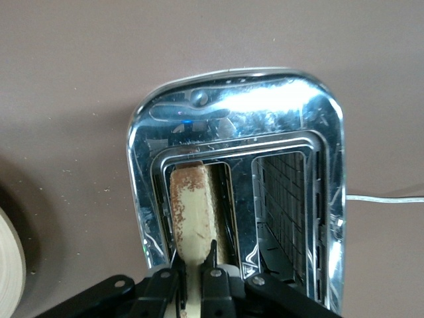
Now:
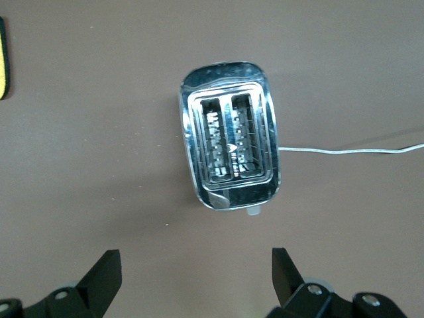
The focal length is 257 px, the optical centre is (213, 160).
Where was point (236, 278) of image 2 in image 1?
out of view
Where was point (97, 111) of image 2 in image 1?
out of view
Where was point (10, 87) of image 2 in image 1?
out of view
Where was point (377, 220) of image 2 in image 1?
out of view
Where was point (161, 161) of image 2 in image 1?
[114, 214]
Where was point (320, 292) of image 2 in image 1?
on the gripper
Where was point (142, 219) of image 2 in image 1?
hidden
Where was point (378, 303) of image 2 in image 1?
on the gripper
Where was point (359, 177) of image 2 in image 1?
[419, 234]
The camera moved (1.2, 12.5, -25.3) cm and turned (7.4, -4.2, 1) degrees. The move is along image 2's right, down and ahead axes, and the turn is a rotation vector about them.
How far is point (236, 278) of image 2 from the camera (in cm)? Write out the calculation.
In image 1: out of view, so can't triangulate
Depth by eye ≈ 65.5 cm
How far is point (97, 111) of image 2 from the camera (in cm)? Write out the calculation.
In image 1: out of view, so can't triangulate
Depth by eye ≈ 60.1 cm
